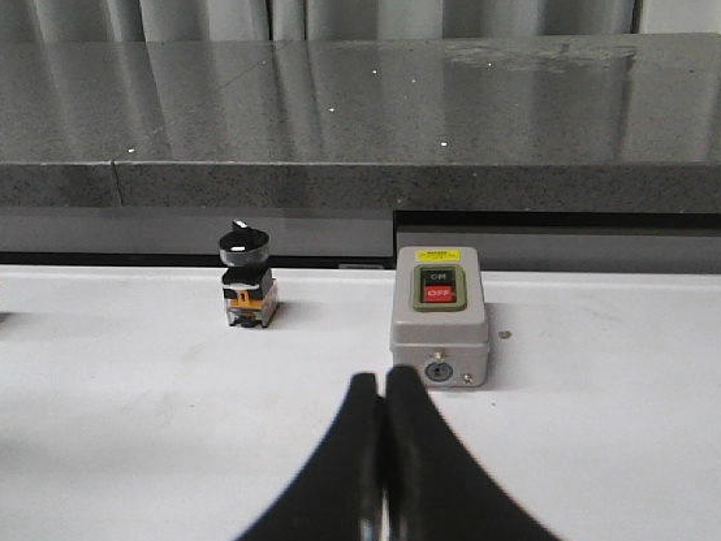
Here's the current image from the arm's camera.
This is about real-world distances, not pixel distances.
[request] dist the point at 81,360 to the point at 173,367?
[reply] 6.5 cm
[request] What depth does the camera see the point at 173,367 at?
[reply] 43.3 cm
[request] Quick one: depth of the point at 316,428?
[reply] 37.5 cm
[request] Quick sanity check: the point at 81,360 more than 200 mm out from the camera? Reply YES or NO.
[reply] YES
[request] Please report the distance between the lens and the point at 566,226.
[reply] 50.6 cm
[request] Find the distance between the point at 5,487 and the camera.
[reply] 34.7 cm
